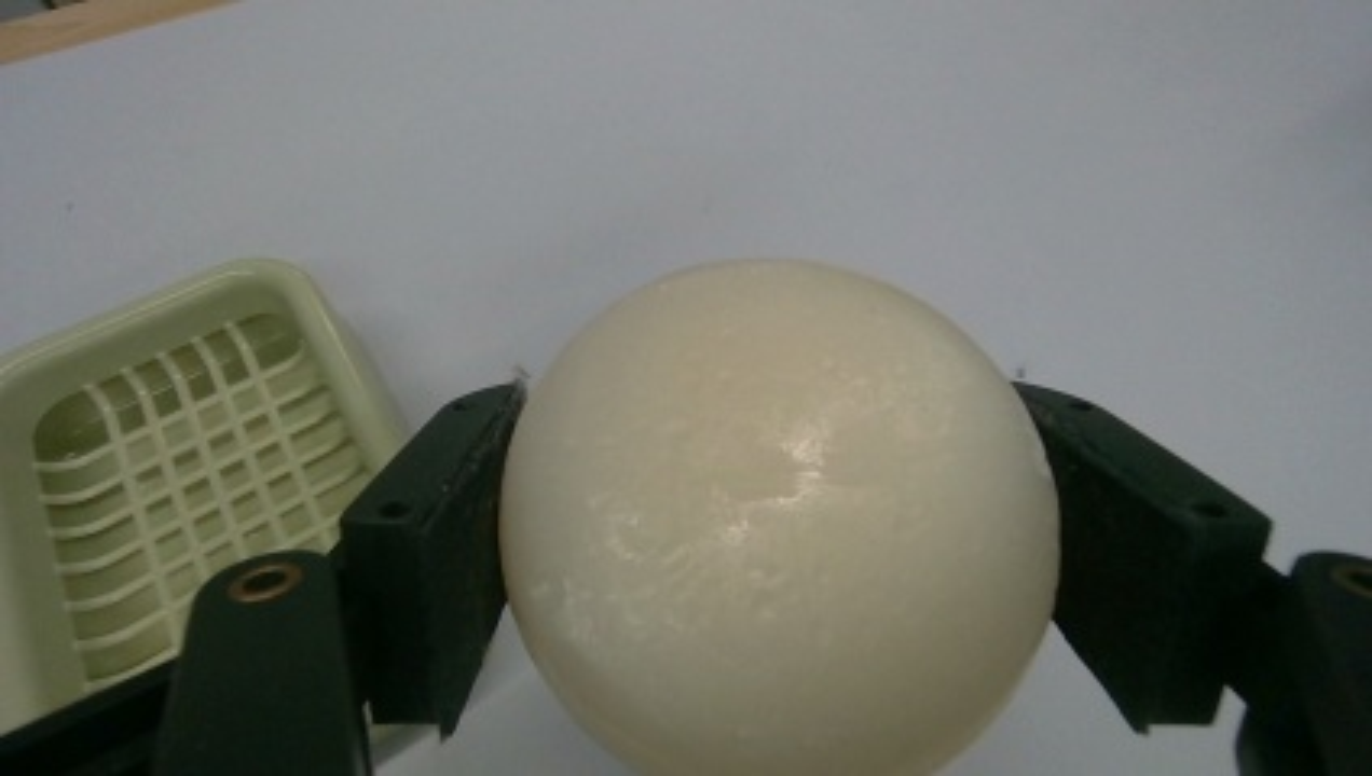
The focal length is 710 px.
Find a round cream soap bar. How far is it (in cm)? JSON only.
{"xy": [778, 509], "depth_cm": 7.0}
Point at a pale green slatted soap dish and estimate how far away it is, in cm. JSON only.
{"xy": [202, 428], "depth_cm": 17.8}
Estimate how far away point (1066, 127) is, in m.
0.268
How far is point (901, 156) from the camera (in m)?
0.258
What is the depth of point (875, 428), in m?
0.074
